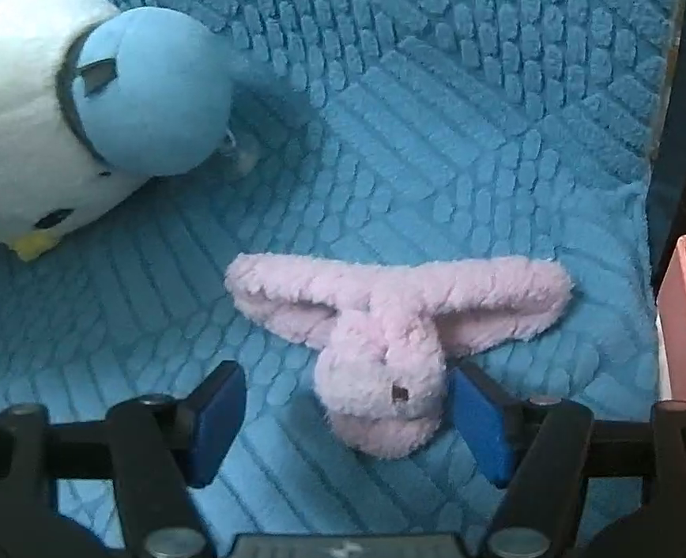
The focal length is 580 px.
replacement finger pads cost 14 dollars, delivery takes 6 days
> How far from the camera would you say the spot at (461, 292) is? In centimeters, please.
approximately 16.8 centimetres
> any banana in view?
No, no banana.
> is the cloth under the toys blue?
Yes, the textured cloth is blue.
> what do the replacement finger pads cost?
14 dollars
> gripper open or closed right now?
The gripper is open, with its jaws apart.
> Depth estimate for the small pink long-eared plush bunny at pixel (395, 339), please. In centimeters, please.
approximately 16.1 centimetres
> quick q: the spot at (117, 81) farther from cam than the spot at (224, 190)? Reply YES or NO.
NO
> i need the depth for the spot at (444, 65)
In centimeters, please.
approximately 21.1 centimetres
